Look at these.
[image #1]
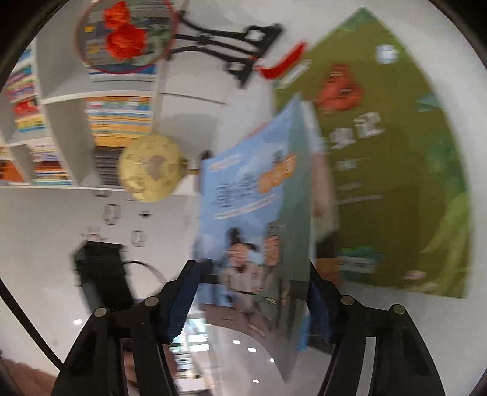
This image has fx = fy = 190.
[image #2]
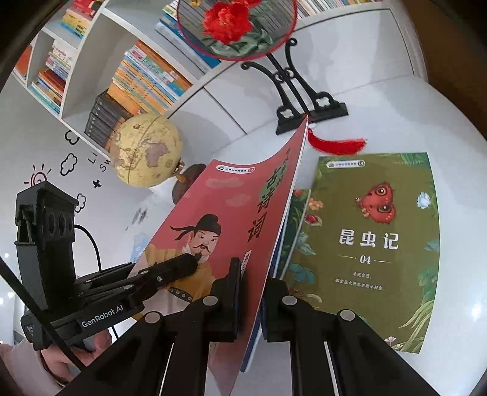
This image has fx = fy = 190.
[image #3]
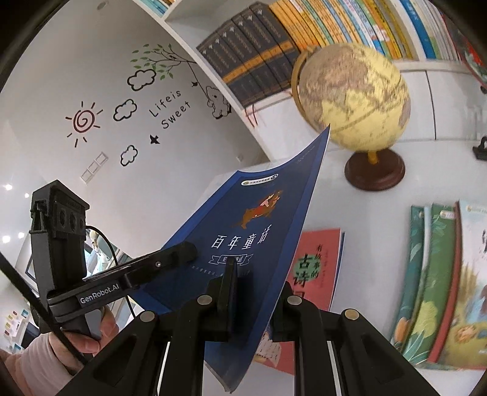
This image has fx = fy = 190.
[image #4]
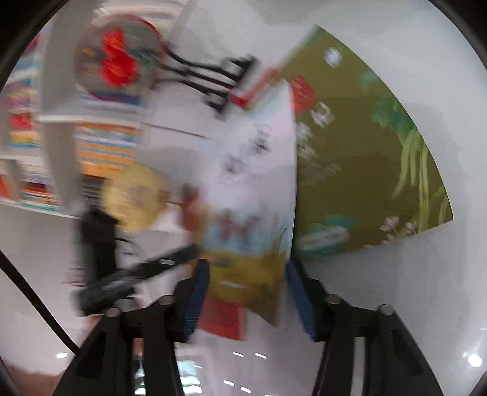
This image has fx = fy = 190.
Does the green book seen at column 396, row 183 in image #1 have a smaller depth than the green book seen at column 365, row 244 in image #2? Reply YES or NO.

YES.

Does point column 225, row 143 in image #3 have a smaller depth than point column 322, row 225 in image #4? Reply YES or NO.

NO.

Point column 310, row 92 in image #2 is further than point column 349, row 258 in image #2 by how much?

103 mm.

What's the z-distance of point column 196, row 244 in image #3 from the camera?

182 mm.

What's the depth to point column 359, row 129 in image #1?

101 mm.

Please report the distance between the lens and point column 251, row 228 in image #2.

157 mm.

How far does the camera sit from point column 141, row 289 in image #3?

151 mm.

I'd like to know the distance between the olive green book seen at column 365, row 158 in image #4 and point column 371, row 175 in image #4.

11 mm.

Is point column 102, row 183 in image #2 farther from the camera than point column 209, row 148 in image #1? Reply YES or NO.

YES.

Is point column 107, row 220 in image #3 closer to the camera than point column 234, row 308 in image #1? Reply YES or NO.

NO.

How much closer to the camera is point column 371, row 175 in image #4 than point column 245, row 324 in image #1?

79 mm.

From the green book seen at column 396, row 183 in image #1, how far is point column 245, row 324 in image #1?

175 mm.

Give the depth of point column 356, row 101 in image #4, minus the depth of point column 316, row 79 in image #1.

-43 mm.

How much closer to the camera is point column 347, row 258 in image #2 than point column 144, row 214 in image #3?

1138 mm.

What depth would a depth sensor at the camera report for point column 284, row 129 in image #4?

158 mm.

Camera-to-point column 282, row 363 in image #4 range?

125 mm.

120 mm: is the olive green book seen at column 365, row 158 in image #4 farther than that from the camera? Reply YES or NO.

NO.

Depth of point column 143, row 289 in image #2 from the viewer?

112 mm.

